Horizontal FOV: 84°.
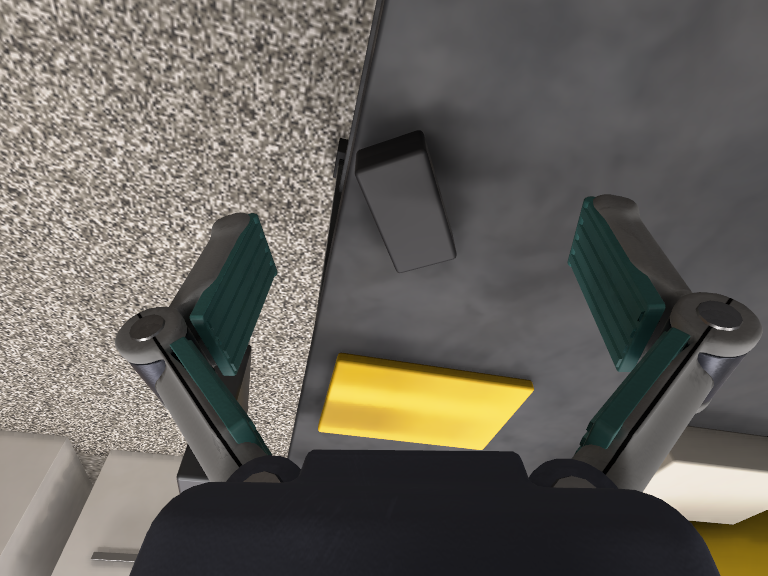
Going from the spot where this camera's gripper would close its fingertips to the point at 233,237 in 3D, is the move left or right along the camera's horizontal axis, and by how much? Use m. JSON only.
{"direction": "left", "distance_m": 0.053}

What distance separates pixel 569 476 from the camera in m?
0.064

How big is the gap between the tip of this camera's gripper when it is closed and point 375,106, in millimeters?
50

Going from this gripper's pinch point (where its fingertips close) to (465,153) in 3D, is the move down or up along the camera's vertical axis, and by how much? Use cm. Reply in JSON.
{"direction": "up", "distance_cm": 3.4}

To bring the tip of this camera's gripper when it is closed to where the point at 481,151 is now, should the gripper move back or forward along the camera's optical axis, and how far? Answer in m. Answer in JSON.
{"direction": "forward", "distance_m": 0.025}

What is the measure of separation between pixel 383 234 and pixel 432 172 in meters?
0.030

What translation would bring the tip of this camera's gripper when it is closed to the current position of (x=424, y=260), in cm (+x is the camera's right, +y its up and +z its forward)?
(0.6, -0.5, 3.8)

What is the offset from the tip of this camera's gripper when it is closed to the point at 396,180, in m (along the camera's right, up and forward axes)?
(-0.006, 0.021, 0.013)

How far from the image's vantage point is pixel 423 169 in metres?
0.145

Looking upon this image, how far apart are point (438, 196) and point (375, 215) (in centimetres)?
2.4

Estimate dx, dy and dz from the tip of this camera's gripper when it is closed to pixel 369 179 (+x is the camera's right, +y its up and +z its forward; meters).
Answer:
(-0.015, 0.021, 0.013)

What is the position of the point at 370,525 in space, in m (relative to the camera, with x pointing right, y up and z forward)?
(-0.002, -0.029, 0.051)

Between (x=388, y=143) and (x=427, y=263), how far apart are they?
0.049 meters

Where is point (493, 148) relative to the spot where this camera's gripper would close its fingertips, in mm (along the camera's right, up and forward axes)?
(31, 36, 24)

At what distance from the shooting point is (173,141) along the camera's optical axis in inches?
41.11

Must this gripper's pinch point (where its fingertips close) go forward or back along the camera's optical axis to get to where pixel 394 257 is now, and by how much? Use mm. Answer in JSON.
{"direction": "forward", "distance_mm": 36}

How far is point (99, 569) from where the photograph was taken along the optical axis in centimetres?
178.2

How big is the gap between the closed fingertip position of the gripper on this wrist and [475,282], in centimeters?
8.0

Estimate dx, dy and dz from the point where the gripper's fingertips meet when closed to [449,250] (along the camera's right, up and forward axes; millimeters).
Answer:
(16, -1, 34)

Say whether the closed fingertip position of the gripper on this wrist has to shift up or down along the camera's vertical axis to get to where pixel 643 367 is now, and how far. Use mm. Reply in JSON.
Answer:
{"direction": "down", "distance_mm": 31}
